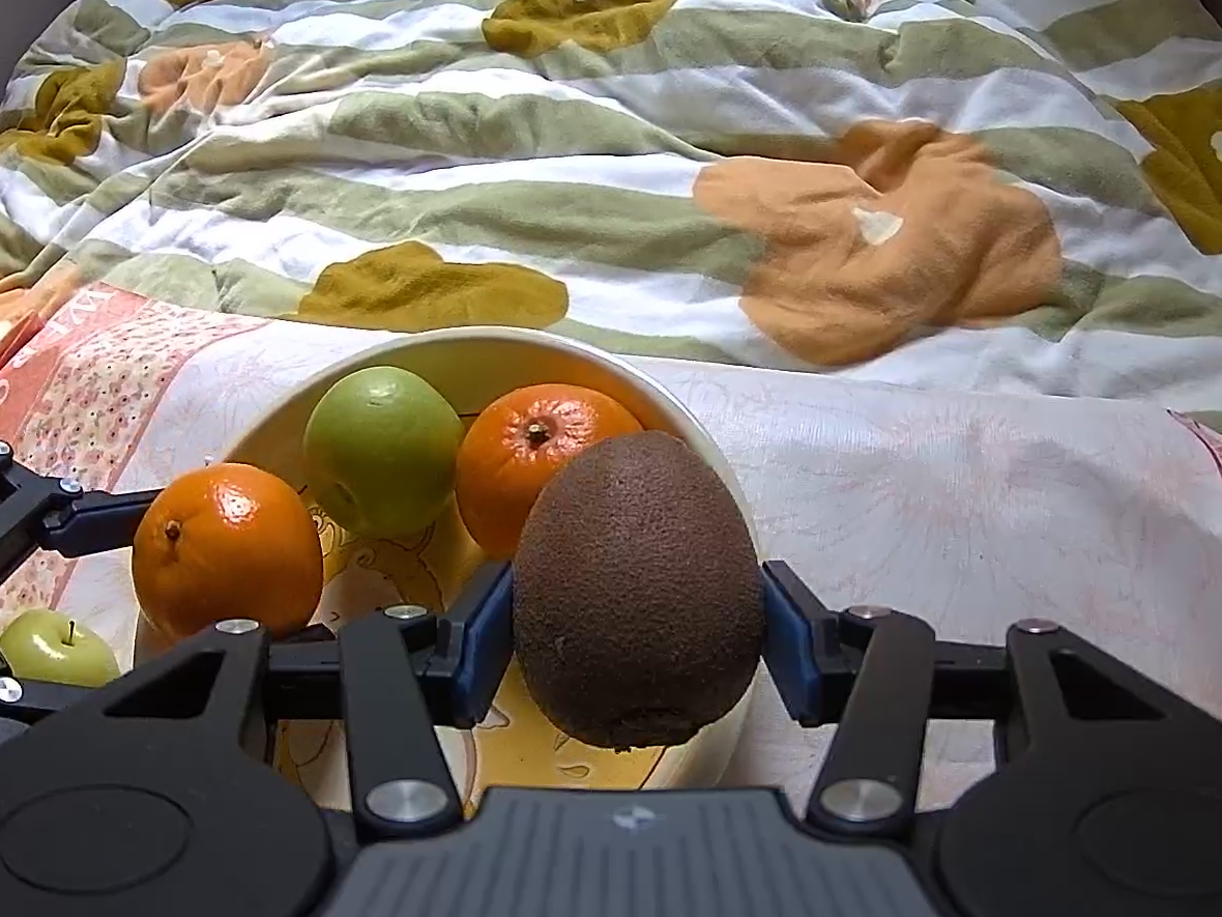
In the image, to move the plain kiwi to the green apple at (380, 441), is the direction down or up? up
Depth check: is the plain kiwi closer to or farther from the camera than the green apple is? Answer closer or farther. closer
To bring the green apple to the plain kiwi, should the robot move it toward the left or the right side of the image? right
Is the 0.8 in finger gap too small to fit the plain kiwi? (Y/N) Y
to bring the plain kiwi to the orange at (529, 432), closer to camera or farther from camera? farther
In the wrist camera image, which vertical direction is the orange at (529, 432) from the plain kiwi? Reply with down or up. up
